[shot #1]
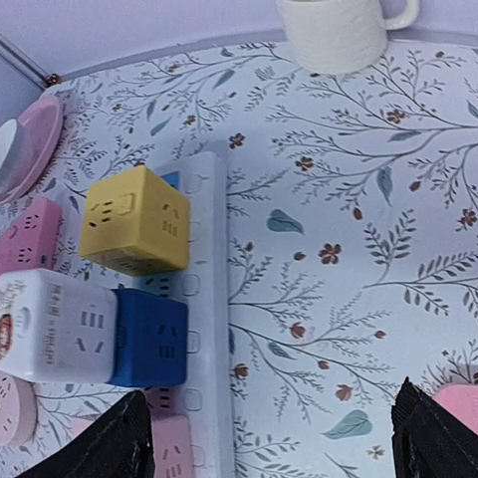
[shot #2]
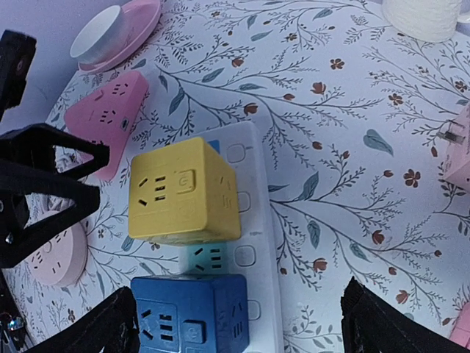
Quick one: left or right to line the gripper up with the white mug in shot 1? Right
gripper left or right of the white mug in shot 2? Left
